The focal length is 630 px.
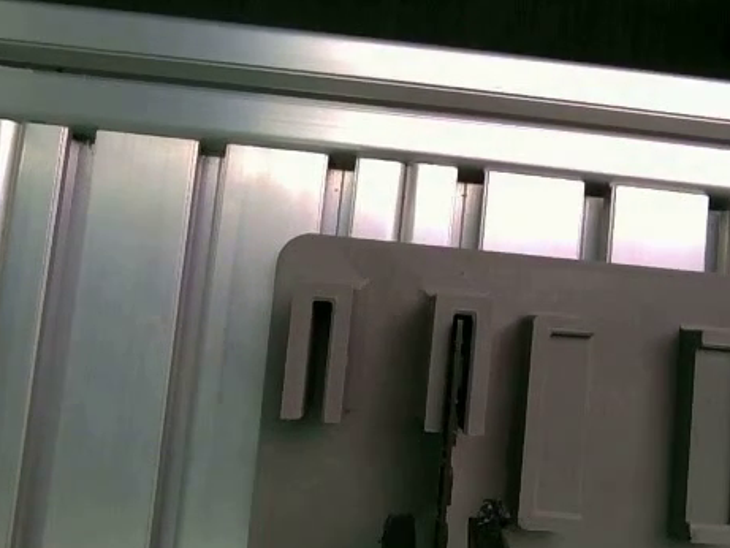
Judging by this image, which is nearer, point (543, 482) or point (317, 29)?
point (543, 482)

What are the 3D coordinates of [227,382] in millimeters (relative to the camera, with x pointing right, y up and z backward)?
(-40, -32, -188)

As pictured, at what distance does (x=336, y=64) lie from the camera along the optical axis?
194 millimetres

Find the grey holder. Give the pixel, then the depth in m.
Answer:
[369,485], 0.179 m

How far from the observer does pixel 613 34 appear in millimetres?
1044

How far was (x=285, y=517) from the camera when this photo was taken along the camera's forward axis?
0.18m

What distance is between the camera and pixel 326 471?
18.0 centimetres

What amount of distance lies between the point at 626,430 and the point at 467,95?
111 mm

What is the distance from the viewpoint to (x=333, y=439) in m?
0.18

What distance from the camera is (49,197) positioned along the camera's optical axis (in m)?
0.19

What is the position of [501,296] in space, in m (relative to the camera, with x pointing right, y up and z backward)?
(0.040, -0.007, -0.182)

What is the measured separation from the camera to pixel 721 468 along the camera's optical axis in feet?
0.55

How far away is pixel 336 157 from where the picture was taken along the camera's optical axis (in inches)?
7.69

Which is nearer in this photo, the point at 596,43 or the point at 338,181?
the point at 338,181

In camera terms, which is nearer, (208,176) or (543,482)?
(543,482)

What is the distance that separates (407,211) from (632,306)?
73 millimetres

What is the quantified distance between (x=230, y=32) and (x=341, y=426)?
0.407 ft

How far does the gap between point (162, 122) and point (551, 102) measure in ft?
0.39
